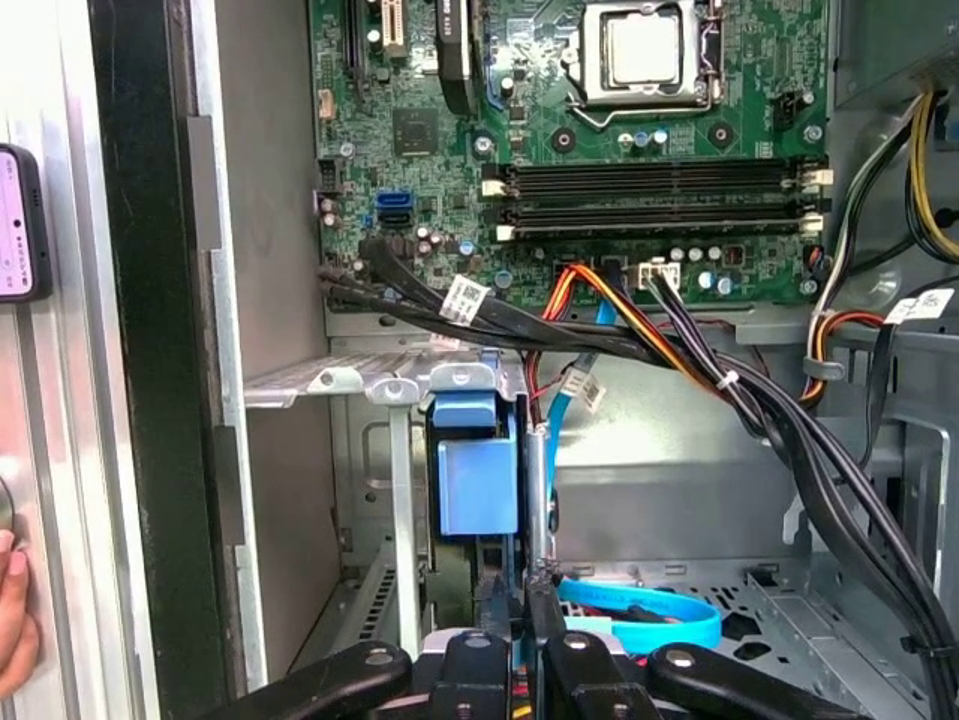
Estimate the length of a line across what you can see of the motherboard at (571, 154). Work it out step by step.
Physical size ≈ 24.3 cm
Endpoints: (318, 154), (824, 154)
Apparent size = 824 - 318 = 506 px
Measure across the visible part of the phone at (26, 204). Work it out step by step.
Physical size ≈ 7.7 cm
Endpoints: (26, 150), (26, 300)
Apparent size = 300 - 150 = 150 px
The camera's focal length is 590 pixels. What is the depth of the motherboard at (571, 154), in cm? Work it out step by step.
Distance from the camera = focal length × physical size / apparent size = 590 × 24.3 / 506 = 28.3 cm
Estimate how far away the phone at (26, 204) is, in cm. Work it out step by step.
Distance from the camera = focal length × physical size / apparent size = 590 × 7.7 / 150 = 30.3 cm
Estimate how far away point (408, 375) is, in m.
0.16
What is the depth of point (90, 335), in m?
0.32
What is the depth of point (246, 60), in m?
0.21
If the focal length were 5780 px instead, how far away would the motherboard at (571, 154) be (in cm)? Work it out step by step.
Distance from the camera = focal length × physical size / apparent size = 5780 × 24.3 / 506 = 277.6 cm
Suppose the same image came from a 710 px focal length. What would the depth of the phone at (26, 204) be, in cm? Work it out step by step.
Distance from the camera = focal length × physical size / apparent size = 710 × 7.7 / 150 = 36.4 cm
